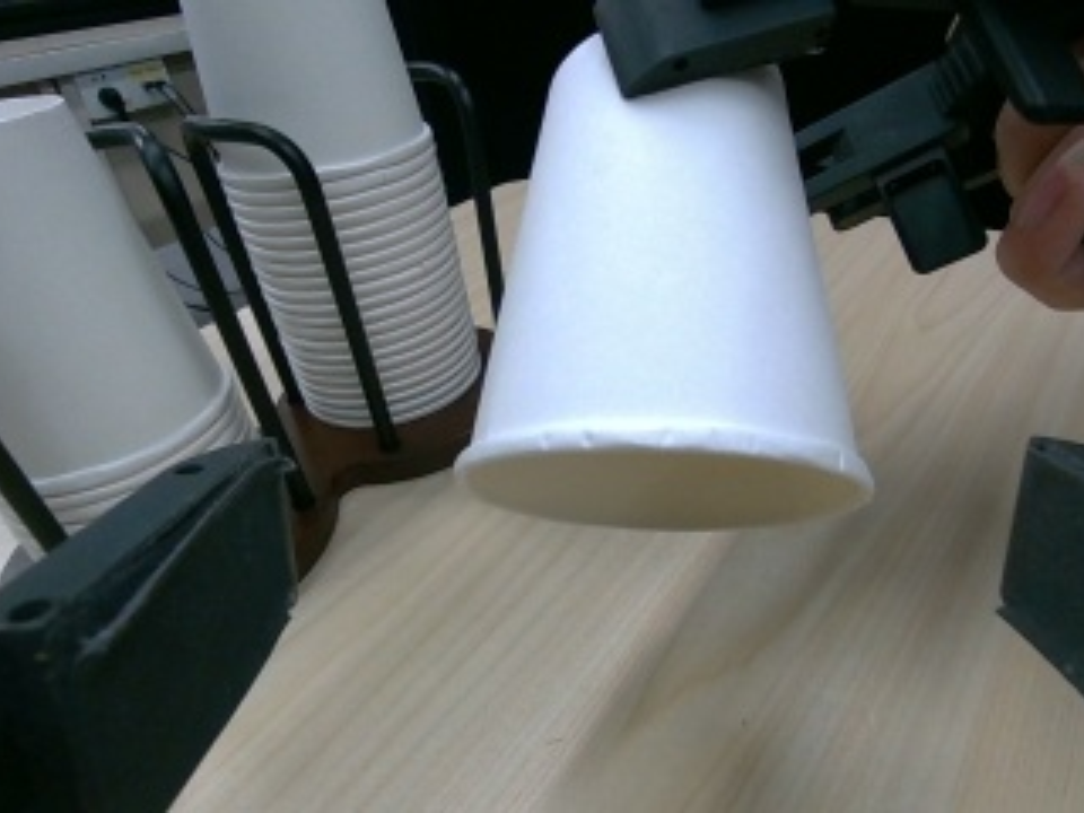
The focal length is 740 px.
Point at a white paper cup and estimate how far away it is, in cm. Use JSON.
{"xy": [662, 421], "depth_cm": 11.0}
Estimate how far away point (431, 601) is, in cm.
22.5
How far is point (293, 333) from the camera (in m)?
0.269
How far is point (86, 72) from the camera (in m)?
1.333
